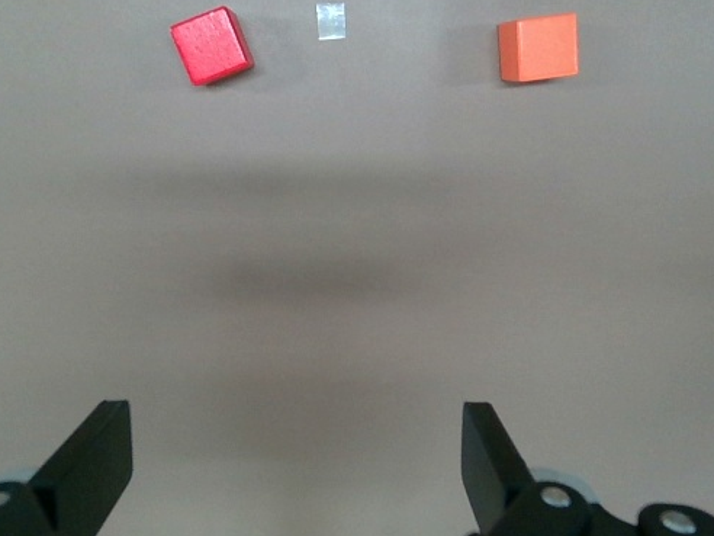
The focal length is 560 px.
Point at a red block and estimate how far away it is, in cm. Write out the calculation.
Pixel: (208, 39)
Edge pixels: (199, 14), (224, 78)
Size in the image = sqrt((224 - 199)^2 + (78 - 14)^2) = 69 px
Physical size: about 5.2 cm
Depth = focal length * physical size / size in the image = 560 * 5.2 / 69 = 42.2 cm
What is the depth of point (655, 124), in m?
0.523
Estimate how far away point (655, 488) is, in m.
0.617
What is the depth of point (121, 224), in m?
0.526
